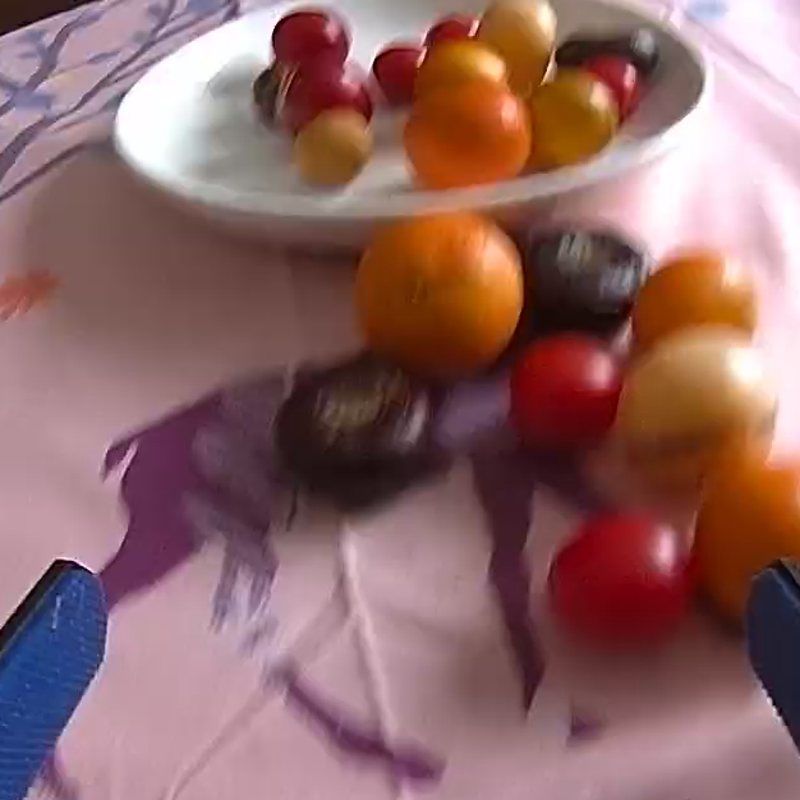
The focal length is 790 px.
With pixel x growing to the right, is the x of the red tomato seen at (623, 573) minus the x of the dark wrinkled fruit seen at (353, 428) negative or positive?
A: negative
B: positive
B: positive
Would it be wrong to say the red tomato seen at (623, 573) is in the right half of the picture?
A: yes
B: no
B: no
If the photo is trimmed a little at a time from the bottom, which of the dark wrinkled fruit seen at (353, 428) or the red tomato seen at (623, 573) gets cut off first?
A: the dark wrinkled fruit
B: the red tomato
B: the red tomato
